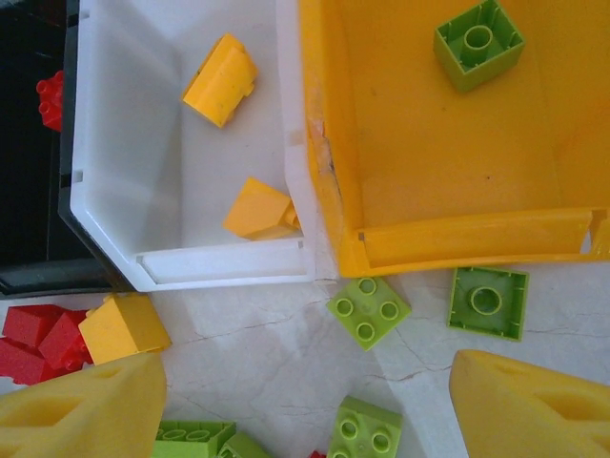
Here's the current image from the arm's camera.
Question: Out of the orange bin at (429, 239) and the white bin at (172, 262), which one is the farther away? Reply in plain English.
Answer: The white bin is deeper.

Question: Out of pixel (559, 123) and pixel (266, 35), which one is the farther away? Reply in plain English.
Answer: Pixel (266, 35) is deeper.

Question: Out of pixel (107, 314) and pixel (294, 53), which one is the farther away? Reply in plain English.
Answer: Pixel (107, 314) is deeper.

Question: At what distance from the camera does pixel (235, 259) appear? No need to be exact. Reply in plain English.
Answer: I'd estimate 19 cm.

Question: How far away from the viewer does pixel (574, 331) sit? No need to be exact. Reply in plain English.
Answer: About 18 cm.

